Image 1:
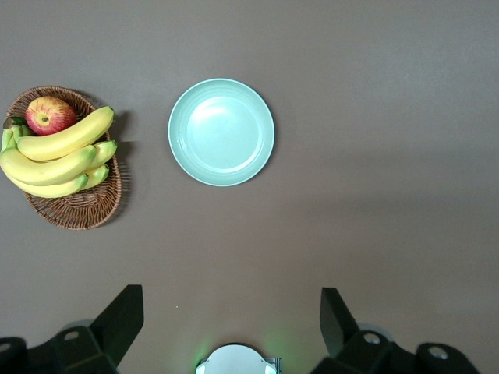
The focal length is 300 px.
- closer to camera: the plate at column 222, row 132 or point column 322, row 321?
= point column 322, row 321
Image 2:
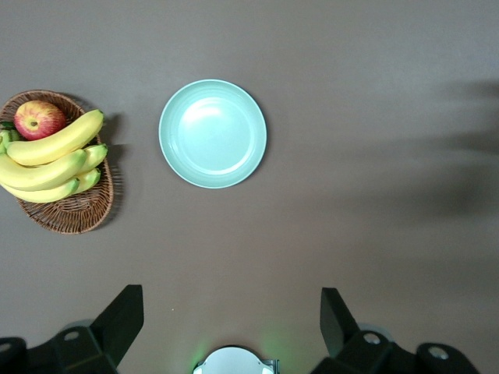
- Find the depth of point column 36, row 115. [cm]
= 51.3
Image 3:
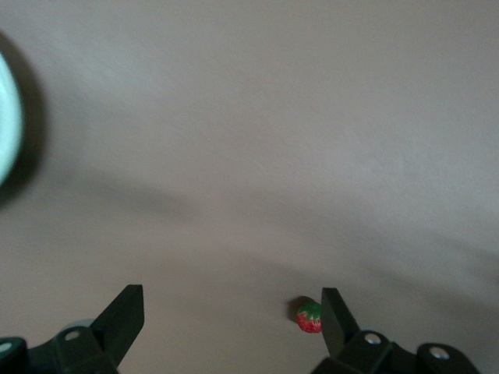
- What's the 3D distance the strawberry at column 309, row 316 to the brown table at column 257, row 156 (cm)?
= 17.7
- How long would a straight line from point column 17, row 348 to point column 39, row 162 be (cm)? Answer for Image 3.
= 24.0
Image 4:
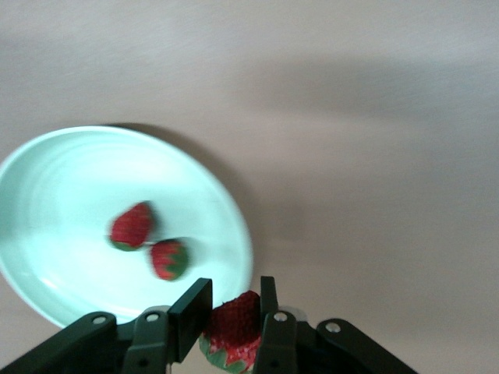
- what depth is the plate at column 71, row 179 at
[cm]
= 22.4
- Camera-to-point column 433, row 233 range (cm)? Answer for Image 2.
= 60.8
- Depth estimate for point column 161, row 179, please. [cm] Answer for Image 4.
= 22.1
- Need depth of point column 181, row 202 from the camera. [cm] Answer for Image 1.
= 62.1
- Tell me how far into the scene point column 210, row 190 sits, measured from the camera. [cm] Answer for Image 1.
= 61.3
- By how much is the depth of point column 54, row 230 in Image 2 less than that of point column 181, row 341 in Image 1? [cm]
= 9.8
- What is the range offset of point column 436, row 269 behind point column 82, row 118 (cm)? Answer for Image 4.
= 3.7
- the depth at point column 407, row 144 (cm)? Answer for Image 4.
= 21.1
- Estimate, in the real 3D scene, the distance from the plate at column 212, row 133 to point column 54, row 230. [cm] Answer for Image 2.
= 37.7
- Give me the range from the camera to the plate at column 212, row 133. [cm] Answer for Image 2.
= 57.0
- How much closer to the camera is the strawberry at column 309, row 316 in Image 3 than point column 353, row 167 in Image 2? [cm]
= 26.3
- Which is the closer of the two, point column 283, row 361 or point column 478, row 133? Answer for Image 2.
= point column 478, row 133
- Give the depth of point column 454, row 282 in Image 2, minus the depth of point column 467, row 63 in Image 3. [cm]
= 32.6
